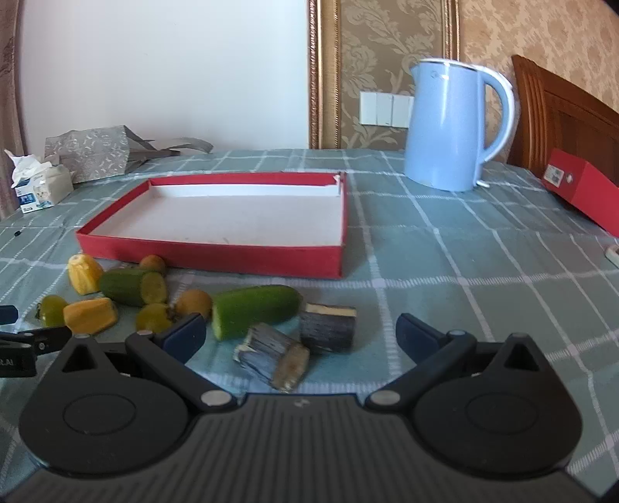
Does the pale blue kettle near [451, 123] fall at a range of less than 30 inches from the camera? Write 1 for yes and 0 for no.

1

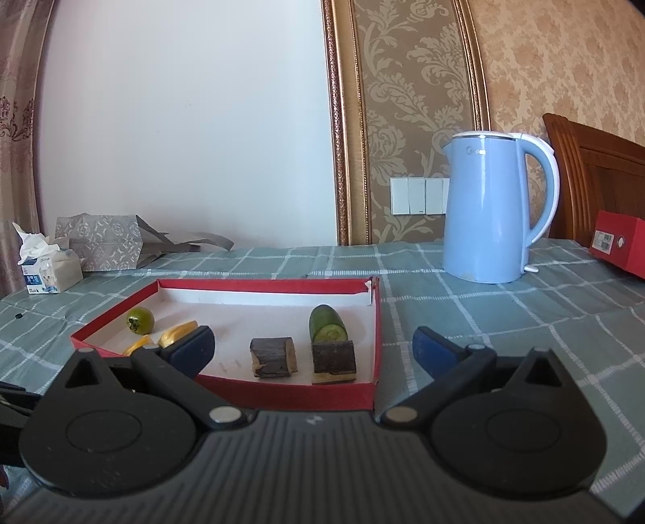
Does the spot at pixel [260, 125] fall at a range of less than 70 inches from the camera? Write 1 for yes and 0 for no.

1

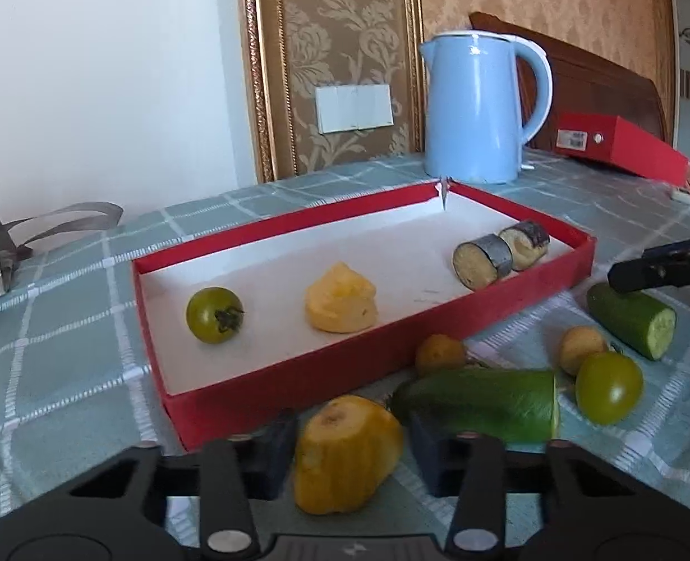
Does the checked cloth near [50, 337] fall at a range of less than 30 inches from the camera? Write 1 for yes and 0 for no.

1

